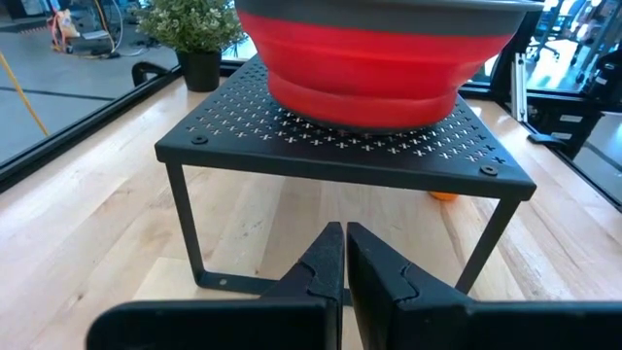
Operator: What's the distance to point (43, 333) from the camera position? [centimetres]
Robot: 21.8 centimeters.
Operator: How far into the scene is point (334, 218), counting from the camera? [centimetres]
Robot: 33.9 centimeters.
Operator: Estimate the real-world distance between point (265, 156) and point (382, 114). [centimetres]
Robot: 7.1 centimeters.
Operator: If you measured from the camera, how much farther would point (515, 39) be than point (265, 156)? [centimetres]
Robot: 46.1 centimeters.
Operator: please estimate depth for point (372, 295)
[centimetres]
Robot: 7.4 centimeters.
